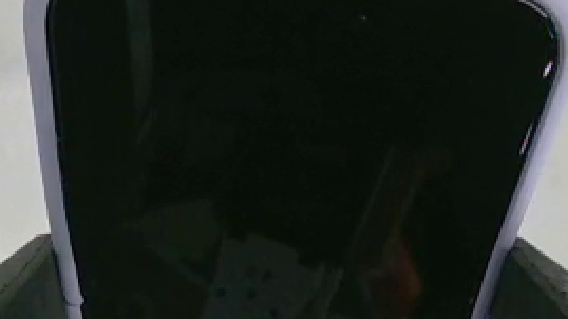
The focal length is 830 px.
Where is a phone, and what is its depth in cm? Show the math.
Pixel: (296, 113)
Opposite edges: (49, 210), (511, 243)
Apparent size = √((511 − 49)² + (243 − 210)²) = 463 px
True size ≈ 7.1 cm
Distance = focal length × true size ÷ apparent size = 830 × 7.1 ÷ 463 = 12.7 cm
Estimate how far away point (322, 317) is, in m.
0.139
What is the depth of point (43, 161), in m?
0.119
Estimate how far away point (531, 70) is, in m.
0.113
